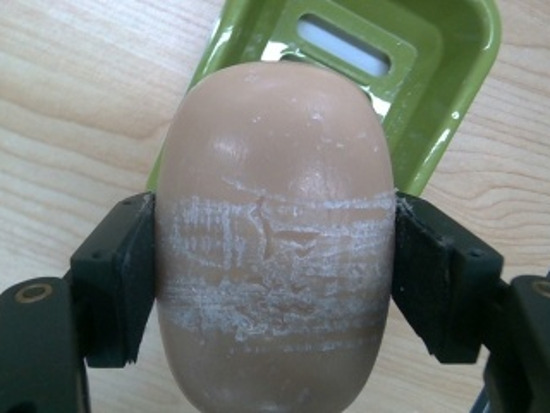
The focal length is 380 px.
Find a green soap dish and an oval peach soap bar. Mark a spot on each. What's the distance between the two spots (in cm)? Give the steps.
Green soap dish: at (411, 47), depth ≈ 14.8 cm
Oval peach soap bar: at (275, 197), depth ≈ 7.5 cm
Gap across the image ≈ 8.6 cm
Depth gap = 14.8 − 7.5 = 7.3 cm
Straight-line distance = √(gap across the image² + depth gap²) = √(8.6² + 7.3²) = 11.3 cm
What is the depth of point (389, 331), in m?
0.19
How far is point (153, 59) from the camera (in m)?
0.15
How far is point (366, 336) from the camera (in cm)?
8.4
